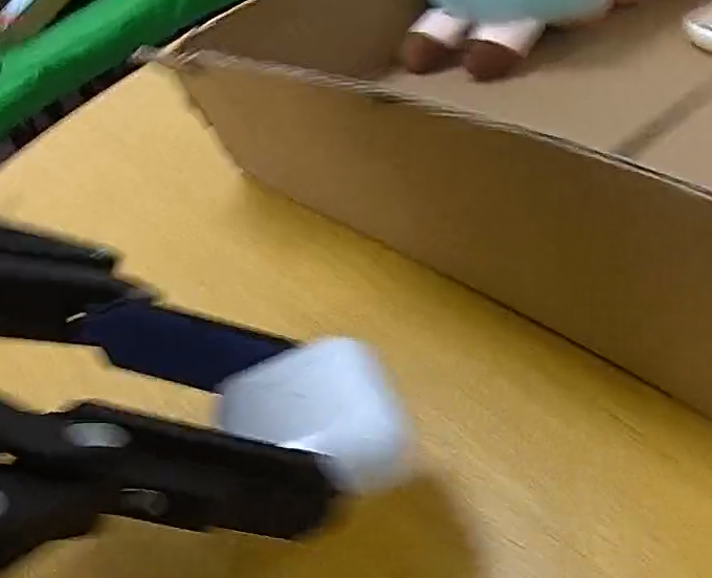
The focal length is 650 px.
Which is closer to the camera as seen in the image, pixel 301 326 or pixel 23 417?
pixel 23 417

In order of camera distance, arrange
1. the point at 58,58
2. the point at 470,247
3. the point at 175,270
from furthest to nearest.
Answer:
the point at 58,58 > the point at 175,270 > the point at 470,247

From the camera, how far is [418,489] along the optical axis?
0.536 feet

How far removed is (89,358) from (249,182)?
4.57 inches

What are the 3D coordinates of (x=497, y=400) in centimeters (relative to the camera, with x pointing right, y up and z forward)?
(4.0, -3.1, 17.6)

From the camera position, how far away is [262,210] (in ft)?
0.959

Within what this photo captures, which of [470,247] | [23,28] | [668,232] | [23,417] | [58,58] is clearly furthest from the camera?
[23,28]

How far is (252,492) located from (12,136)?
103.3 cm

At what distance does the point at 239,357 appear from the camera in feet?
0.518

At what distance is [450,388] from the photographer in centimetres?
18.4

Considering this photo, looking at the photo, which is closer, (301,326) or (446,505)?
(446,505)

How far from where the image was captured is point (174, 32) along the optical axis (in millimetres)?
1013

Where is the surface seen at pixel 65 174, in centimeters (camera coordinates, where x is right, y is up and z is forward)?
(-21.6, 9.2, 44.0)

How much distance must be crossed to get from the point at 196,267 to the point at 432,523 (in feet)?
0.546

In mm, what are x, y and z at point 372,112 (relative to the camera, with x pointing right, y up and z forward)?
(3, 49, 175)

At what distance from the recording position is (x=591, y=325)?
0.167 meters

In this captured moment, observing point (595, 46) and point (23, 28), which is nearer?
point (595, 46)

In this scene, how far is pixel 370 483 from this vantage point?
0.130 metres

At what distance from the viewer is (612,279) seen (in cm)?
14.5

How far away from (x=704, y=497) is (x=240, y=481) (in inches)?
4.35

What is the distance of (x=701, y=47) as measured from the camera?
0.291 meters

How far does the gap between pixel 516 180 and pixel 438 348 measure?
0.068 meters

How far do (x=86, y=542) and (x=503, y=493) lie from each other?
0.136 m
